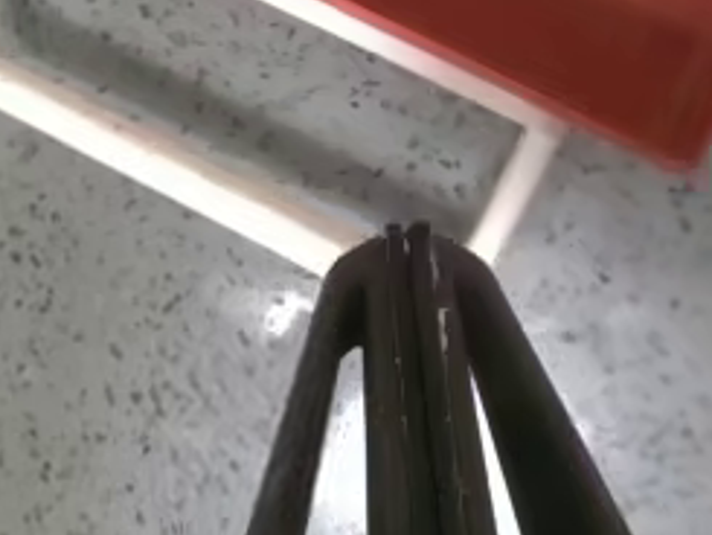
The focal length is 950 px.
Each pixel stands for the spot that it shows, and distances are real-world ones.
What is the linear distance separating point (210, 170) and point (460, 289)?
109 millimetres

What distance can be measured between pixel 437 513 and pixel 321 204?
6.34 inches

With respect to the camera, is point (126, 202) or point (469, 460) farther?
point (126, 202)

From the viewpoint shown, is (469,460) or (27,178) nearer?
(469,460)

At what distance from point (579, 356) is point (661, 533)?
5.0 cm

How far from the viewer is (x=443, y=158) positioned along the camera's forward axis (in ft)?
0.77

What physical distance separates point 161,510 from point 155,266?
7.0cm

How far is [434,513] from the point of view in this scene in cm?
8.6

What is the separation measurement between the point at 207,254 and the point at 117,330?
0.04 meters

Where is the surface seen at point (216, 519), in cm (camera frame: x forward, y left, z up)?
(26.2, 3.9, -7.1)

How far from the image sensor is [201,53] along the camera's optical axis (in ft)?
0.80

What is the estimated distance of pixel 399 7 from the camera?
0.744ft

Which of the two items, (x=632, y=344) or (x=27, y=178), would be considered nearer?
(x=632, y=344)

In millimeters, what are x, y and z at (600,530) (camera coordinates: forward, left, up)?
(84, -22, -23)

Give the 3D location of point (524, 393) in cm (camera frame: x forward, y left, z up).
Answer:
(10.2, -1.8, -1.4)

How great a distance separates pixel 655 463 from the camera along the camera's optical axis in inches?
9.18

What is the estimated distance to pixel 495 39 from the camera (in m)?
0.22

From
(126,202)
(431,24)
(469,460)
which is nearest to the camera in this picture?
(469,460)

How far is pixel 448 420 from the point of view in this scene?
94 millimetres

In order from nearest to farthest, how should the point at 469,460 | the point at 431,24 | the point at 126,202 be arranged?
the point at 469,460 < the point at 431,24 < the point at 126,202

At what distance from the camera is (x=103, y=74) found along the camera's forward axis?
0.25 m

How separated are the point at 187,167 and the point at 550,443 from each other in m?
0.14

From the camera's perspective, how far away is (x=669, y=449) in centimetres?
23.2
